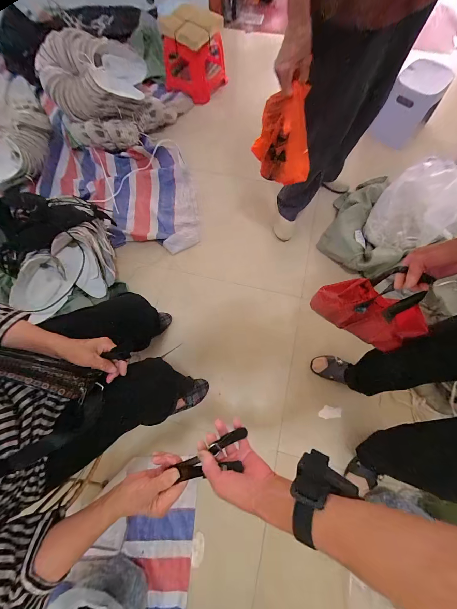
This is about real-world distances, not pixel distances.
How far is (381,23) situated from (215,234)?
2.620ft

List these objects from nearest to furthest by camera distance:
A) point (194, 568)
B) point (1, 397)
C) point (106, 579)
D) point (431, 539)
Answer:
point (431, 539), point (1, 397), point (106, 579), point (194, 568)

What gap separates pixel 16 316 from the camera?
1.692 ft

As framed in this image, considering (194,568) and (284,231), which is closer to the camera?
(194,568)

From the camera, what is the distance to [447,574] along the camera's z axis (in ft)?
0.54

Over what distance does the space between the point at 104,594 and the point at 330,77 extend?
147.5cm

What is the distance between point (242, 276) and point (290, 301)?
0.802 ft

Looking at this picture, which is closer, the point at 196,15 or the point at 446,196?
the point at 446,196

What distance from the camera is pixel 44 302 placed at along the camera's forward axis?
97.7cm

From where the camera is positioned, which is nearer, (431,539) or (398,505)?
(431,539)

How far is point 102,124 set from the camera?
1.20m

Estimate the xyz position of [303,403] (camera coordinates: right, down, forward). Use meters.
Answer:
(0.293, 0.384, 0.962)

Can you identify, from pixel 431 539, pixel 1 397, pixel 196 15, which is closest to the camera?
pixel 431 539

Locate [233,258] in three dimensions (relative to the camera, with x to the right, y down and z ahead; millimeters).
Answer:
(23, -214, 1151)

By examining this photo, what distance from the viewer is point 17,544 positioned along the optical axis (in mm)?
397

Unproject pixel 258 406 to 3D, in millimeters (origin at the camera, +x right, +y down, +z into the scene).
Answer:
(115, 388, 941)

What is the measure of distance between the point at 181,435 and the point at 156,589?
1.350 feet

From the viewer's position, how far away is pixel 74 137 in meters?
1.30

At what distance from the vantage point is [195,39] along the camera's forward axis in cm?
116.7

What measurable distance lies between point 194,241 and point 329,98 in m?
0.70

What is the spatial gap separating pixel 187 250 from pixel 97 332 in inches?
20.36

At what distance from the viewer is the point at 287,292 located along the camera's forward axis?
109.7 centimetres

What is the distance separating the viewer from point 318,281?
1.09 metres
